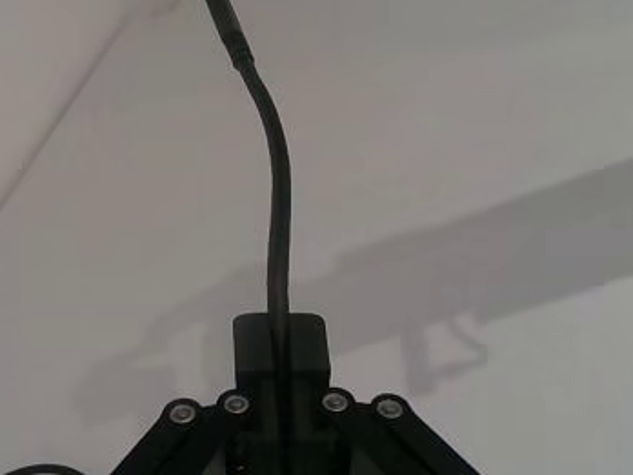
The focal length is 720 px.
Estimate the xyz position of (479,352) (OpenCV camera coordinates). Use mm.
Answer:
(74, 53, 336)

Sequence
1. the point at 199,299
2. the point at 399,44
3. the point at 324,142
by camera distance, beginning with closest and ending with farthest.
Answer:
the point at 199,299, the point at 324,142, the point at 399,44

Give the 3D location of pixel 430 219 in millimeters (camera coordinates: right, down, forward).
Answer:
(62, -10, 407)

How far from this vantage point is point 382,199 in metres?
0.430

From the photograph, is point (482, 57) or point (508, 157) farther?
point (482, 57)

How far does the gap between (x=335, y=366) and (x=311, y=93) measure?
0.852 ft

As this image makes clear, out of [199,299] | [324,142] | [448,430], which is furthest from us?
[324,142]

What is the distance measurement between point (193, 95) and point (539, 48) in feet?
0.904

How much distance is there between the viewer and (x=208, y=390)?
354 mm

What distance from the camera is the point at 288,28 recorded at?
25.36 inches

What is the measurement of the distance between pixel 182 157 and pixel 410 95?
0.564ft

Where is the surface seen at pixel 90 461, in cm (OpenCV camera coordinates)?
(-11.2, 11.0, 34.1)

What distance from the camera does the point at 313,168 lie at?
472 mm

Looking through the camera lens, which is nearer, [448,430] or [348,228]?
[448,430]

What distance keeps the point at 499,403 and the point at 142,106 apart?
432 mm

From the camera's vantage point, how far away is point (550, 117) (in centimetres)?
44.5

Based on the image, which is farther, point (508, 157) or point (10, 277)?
point (10, 277)

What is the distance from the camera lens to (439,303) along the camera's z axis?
0.362 meters

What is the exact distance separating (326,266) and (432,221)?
6.4 cm

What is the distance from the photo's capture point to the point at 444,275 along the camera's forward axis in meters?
0.374

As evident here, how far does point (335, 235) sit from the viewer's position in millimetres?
416

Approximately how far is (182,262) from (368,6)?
1.016 feet

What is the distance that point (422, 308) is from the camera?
1.184 feet
